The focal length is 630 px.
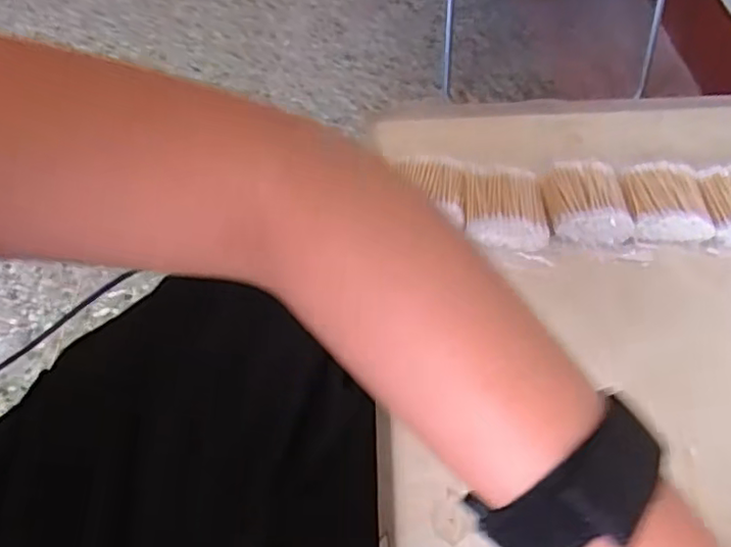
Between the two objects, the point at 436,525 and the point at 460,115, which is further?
the point at 460,115

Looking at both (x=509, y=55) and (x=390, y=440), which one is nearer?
(x=390, y=440)

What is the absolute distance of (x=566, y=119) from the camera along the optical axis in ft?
2.00

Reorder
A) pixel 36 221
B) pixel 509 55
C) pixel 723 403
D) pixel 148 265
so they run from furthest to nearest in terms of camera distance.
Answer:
pixel 509 55 → pixel 723 403 → pixel 148 265 → pixel 36 221

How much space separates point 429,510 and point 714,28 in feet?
3.92

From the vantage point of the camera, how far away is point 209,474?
1.438ft

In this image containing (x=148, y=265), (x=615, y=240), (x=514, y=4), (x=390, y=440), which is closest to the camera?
(x=148, y=265)

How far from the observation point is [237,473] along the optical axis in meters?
0.44

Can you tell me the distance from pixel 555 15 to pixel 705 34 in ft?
0.96

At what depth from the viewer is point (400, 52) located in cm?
149.4

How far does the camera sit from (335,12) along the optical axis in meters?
1.58

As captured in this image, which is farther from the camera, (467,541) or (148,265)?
(467,541)

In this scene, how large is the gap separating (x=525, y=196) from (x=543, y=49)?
105.1cm

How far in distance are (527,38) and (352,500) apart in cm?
125.1

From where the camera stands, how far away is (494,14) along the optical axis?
1397 mm

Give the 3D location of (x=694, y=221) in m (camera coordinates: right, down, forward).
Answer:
(0.254, -0.040, 0.487)

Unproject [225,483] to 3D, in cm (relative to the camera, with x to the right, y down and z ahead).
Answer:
(-9.7, 14.6, 43.9)

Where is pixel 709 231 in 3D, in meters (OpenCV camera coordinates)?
(0.266, -0.033, 0.489)

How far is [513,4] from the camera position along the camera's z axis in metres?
1.35

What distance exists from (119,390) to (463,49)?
1331 millimetres

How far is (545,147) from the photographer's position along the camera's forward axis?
601mm

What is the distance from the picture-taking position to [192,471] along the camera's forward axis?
0.44 meters

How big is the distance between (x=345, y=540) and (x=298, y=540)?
0.114ft
